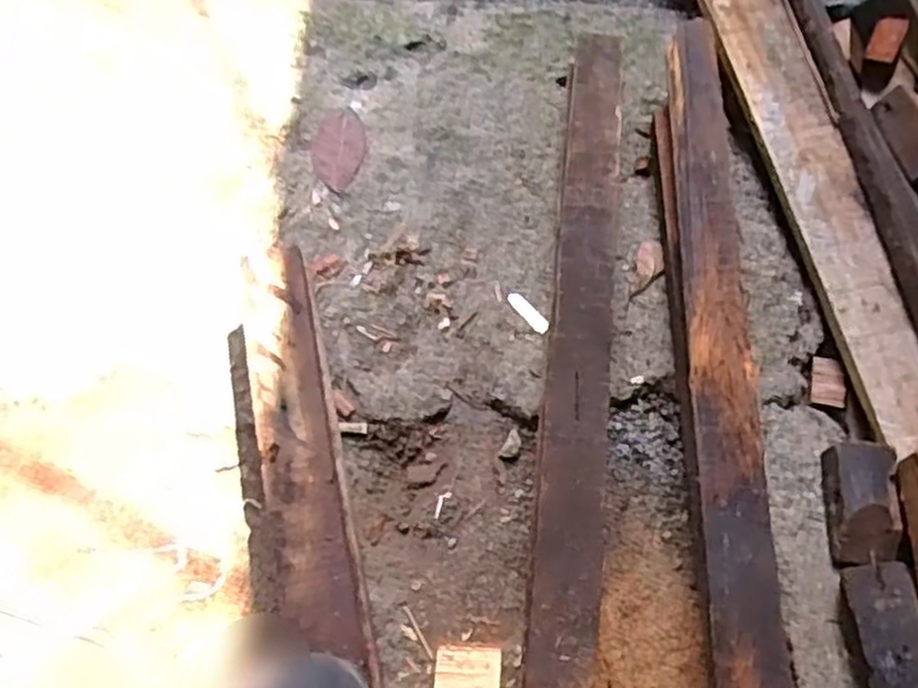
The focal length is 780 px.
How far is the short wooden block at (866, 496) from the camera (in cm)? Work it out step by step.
Endpoints: (854, 441), (867, 564)
Real size: about 11.8 cm
Size in the image = sqrt((867 - 854)^2 + (564 - 441)^2) = 124 px
Distance from the camera = focal length * real size / size in the image = 780 * 11.8 / 124 = 74.2 cm
